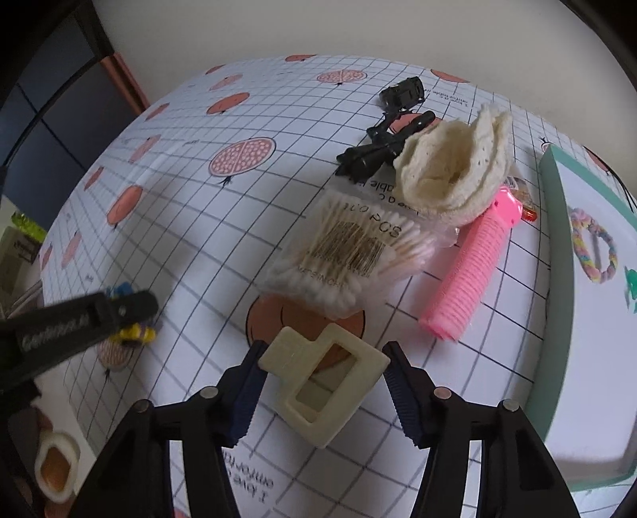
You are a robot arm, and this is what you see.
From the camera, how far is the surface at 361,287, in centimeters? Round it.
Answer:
11 centimeters
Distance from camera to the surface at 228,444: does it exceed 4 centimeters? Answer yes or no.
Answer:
yes
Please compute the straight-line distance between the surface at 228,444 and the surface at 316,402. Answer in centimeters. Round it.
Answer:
4 centimeters
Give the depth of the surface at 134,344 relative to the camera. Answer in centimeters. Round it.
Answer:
13 centimeters
